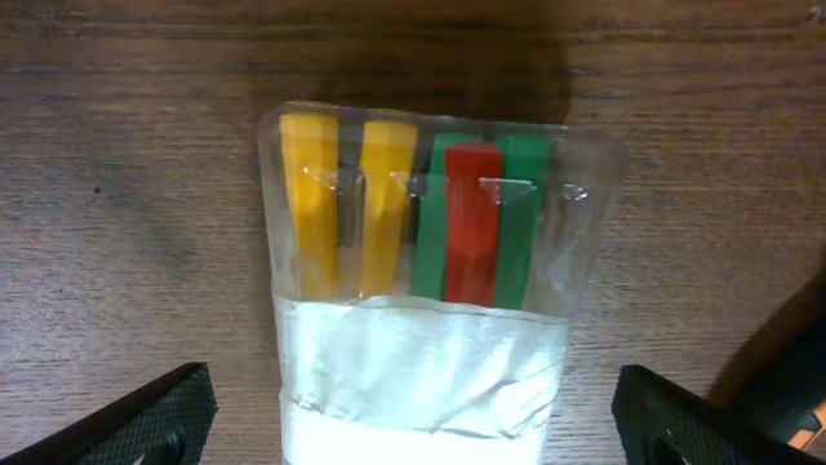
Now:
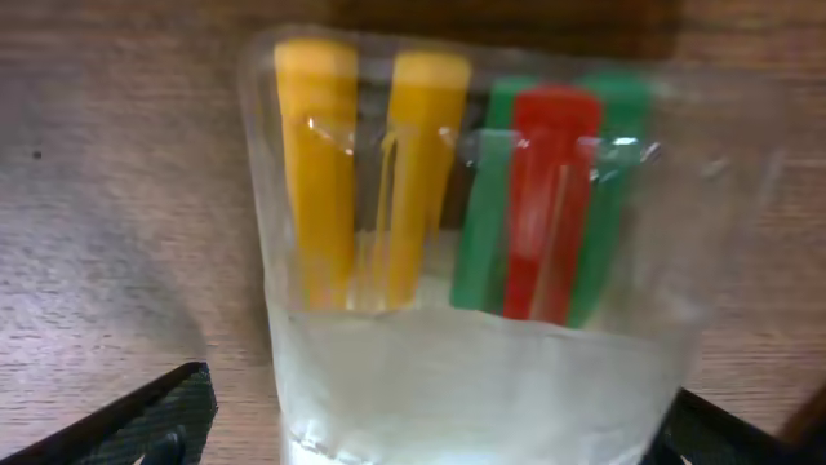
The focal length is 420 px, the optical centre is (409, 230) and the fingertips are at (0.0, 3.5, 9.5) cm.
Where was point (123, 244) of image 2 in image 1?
[157, 258]
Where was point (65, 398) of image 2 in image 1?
[98, 390]
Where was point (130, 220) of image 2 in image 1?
[164, 238]
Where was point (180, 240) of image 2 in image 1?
[202, 254]
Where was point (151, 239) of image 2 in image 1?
[179, 253]
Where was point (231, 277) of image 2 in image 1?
[243, 283]
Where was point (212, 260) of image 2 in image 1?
[227, 269]
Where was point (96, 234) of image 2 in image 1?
[136, 250]
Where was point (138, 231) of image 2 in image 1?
[170, 247]
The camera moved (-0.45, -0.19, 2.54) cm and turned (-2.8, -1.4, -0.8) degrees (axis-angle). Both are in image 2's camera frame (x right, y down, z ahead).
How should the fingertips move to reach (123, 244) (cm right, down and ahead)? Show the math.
In image 1: (157, 258)
Lens distortion: small
With the camera's turn undone = (157, 258) rotated by (2.8, 1.4, 0.8) degrees = (171, 234)
Disparity in x = 171 - 123 = 48 px
Pixels from centre = 171 - 409 = -238 px
Depth = (focal length * move right - pixels from centre * move ahead) / disparity = (420 * (-0.45) - (-238) * 2.54) / 48 = (-189 - (-604.52)) / 48 = 415.52 / 48 = 8.7 cm
Right of the camera = (x - centre x) * depth / focal length = (123 - 409) * 8.7 / 420 = -5.9 cm
Down from the camera = (y - centre y) * depth / focal length = (244 - 230) * 8.7 / 420 = 0.3 cm
From the fingertips = (right, down, depth) - fingertips = (-5.9, 0.3, 8.7) - (0.0, 3.5, 9.5) = (-5.9, -3.2, -0.8) cm
Would closing now pinch that exact spot? no
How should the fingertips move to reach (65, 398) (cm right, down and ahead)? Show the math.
In image 1: (98, 390)
Lens distortion: small
With the camera's turn undone = (98, 390) rotated by (2.8, 1.4, 0.8) degrees = (117, 360)
Disparity in x = 117 - 65 = 52 px
Pixels from centre = 117 - 409 = -292 px
Depth = (focal length * move right - pixels from centre * move ahead) / disparity = (420 * (-0.45) - (-292) * 2.54) / 52 = (-189 - (-741.68)) / 52 = 552.68 / 52 = 10.6 cm
Right of the camera = (x - centre x) * depth / focal length = (65 - 409) * 10.6 / 420 = -8.7 cm
Down from the camera = (y - centre y) * depth / focal length = (398 - 230) * 10.6 / 420 = 4.2 cm
From the fingertips = (right, down, depth) - fingertips = (-8.7, 4.2, 10.6) - (0.0, 3.5, 9.5) = (-8.7, 0.7, 1.1) cm
Would closing now pinch that exact spot? no
